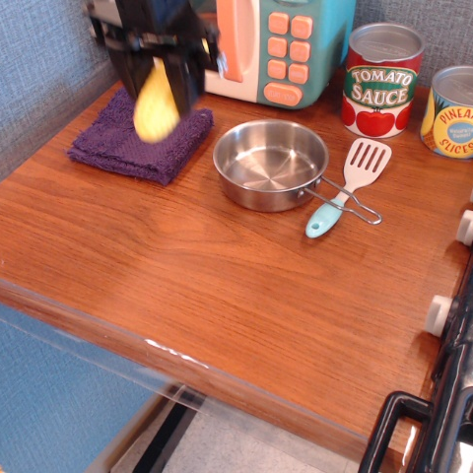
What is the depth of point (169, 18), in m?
0.378
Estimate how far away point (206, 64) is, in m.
0.381
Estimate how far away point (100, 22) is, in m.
0.405
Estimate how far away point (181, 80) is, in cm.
39.0
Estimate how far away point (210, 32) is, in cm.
36.7
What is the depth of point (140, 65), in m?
0.420
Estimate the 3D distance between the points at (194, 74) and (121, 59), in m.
0.052
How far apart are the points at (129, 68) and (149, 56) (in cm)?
1.8
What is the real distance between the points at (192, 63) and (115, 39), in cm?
5.6
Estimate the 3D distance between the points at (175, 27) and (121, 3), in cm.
3.5
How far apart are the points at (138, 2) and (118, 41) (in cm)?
4.5
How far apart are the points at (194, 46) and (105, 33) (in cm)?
7.0
